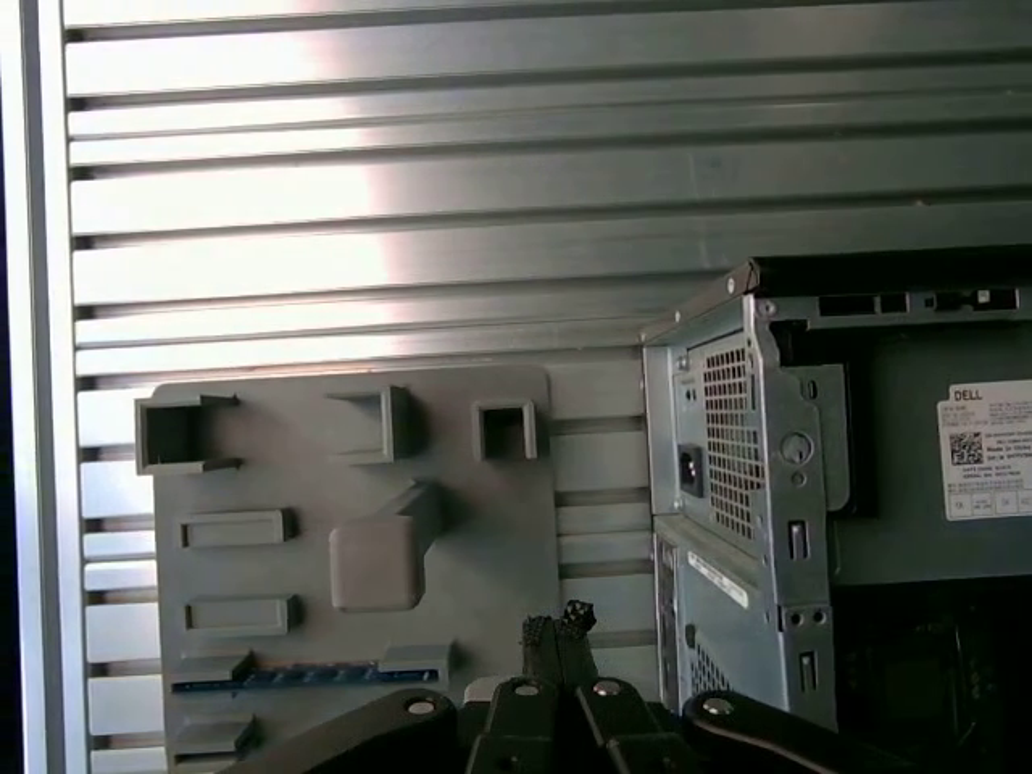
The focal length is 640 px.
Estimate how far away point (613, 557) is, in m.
0.354
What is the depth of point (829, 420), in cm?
18.7
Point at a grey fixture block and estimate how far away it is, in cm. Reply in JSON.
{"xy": [378, 573], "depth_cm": 20.9}
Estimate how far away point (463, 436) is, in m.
0.351
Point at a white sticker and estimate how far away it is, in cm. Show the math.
Pixel: (984, 418)
Edge pixels: (985, 384), (985, 518)
Apparent span = 518 − 384 = 134 px
Real span ≈ 4.2 cm
Depth = focal length × real span / apparent span = 640 × 4.2 / 134 = 20.1 cm
